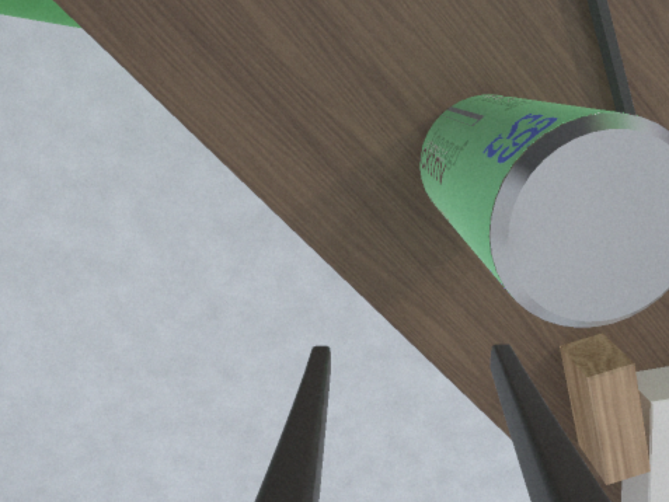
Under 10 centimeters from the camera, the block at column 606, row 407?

nope

